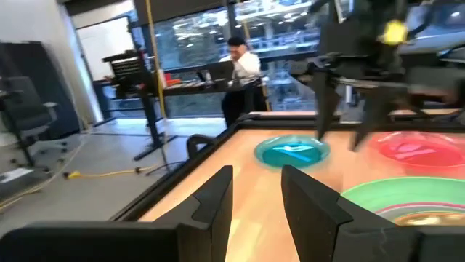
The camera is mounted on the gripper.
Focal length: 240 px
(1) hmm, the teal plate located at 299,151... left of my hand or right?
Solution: Looks like right.
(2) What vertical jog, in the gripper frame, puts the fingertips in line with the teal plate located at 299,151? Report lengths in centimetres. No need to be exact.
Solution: You'd move 16 cm down.
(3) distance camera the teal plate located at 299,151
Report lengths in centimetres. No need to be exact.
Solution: It's about 51 cm away.
